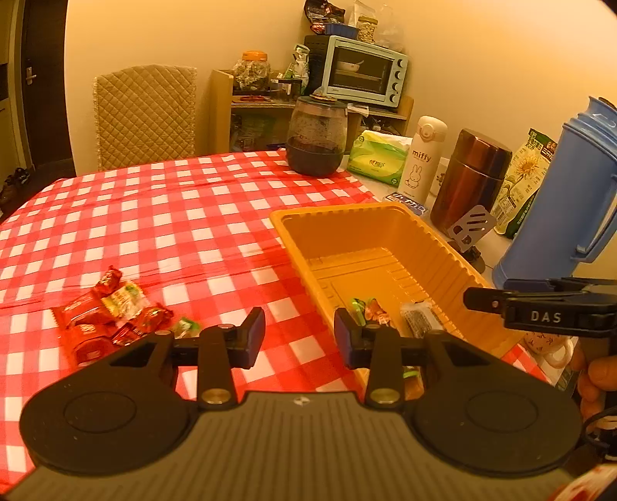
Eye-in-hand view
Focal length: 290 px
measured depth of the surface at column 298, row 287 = 34 centimeters
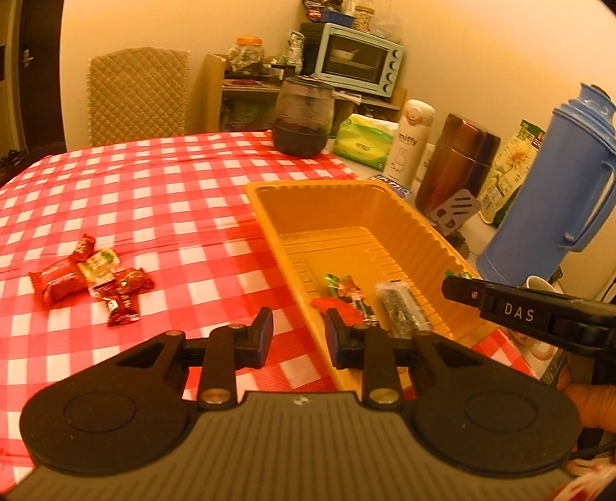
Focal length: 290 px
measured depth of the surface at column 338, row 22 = 95 centimeters
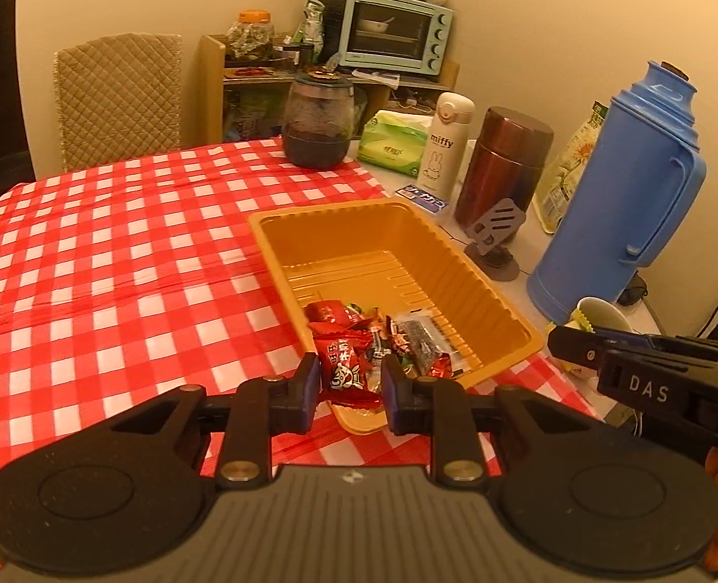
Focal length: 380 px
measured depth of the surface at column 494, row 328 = 38 centimeters
